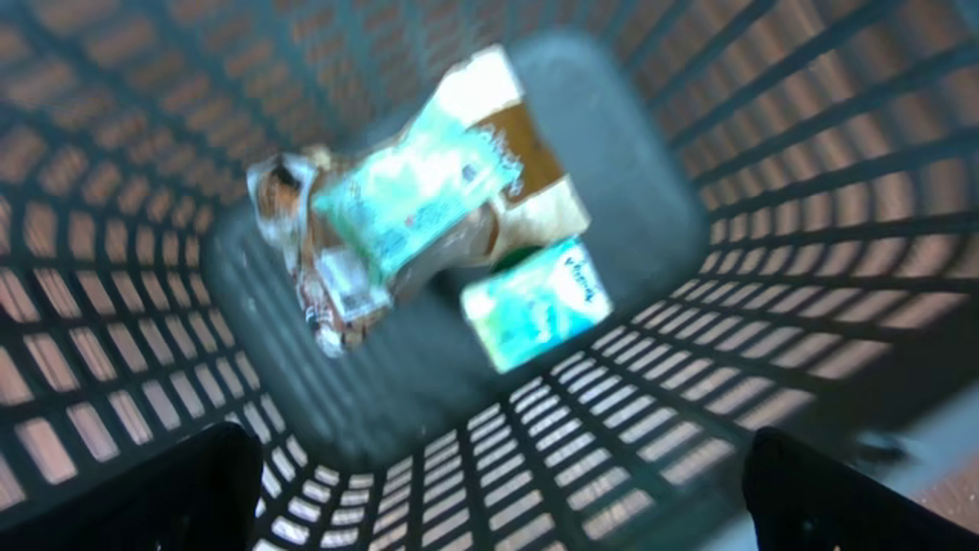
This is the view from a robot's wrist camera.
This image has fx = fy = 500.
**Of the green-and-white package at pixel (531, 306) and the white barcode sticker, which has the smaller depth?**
the green-and-white package

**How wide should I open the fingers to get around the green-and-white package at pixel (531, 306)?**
0.051m

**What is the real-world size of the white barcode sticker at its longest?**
0.052m

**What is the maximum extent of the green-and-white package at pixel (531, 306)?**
0.076m

